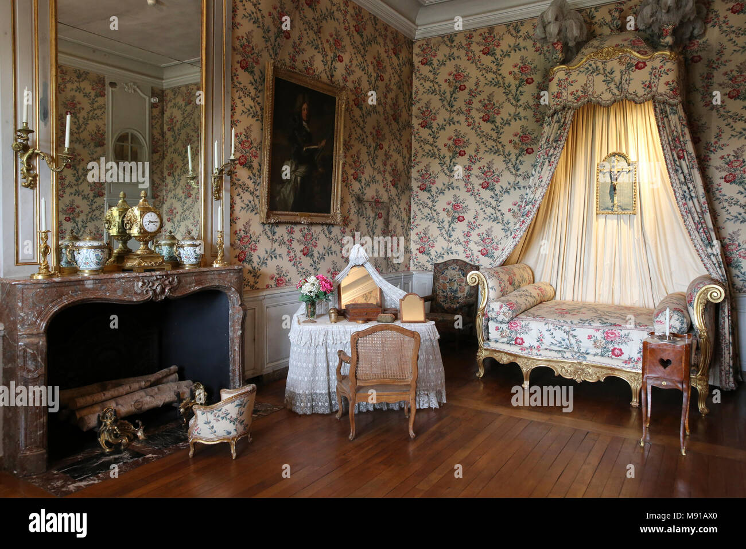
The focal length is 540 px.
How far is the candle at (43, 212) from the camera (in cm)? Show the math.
Opposite edges: (42, 197), (43, 231)
True span ~ 20.9 cm
Apparent span = sqrt((43 - 42)**2 + (231 - 197)**2) = 34 px
Distance = focal length * true span / apparent span = 540 * 20.9 / 34 = 331.9 cm
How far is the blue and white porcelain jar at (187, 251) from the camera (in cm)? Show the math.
Opposite edges: (187, 230), (187, 267)
True span ~ 28.3 cm
Apparent span = 267 - 230 = 37 px
Distance = focal length * true span / apparent span = 540 * 28.3 / 37 = 413.0 cm
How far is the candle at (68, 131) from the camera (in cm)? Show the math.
Opposite edges: (68, 112), (66, 149)
True span ~ 23.4 cm
Apparent span = sqrt((68 - 66)**2 + (149 - 112)**2) = 37 px
Distance = focal length * true span / apparent span = 540 * 23.4 / 37 = 341.5 cm
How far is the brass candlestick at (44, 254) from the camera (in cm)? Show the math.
Opposite edges: (40, 231), (49, 277)
True span ~ 27.7 cm
Apparent span = sqrt((49 - 40)**2 + (277 - 231)**2) = 47 px
Distance = focal length * true span / apparent span = 540 * 27.7 / 47 = 318.3 cm
